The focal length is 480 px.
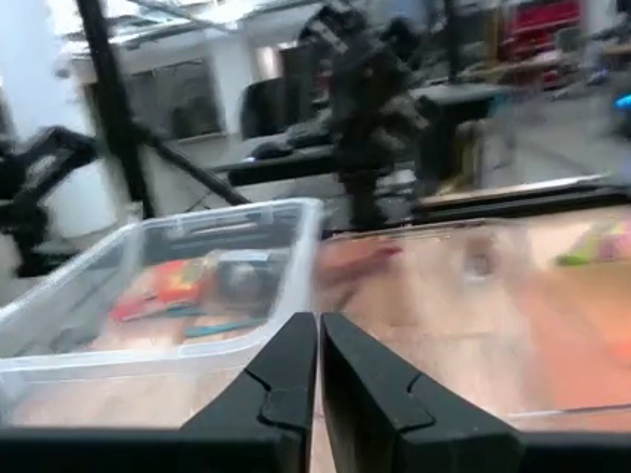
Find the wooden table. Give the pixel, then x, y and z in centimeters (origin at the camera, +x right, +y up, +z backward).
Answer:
(568, 329), at (22.1, -8.2, -43.6)

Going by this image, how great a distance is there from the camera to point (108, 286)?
1.285ft

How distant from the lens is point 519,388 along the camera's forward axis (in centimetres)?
37.6

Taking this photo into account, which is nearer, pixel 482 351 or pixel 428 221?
pixel 482 351

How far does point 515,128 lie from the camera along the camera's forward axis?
4558 mm

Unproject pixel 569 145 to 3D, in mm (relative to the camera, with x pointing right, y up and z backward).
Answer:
(1970, 709, -3918)

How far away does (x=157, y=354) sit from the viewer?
0.203 meters

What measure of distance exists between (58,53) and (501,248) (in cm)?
280.4

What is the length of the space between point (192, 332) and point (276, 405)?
1.651 ft

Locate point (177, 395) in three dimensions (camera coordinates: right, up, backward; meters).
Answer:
(-0.127, -0.147, -0.427)

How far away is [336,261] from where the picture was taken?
0.668 meters

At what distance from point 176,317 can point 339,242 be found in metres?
0.279

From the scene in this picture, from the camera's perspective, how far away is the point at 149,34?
13.558 ft

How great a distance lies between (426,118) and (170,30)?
4.171m

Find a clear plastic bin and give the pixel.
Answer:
(133, 301)

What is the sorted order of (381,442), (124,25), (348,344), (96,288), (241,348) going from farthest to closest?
(124,25)
(96,288)
(241,348)
(348,344)
(381,442)

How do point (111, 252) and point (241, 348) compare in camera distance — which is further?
point (111, 252)

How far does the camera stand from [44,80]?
102.17 inches

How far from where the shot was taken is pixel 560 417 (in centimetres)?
34.2
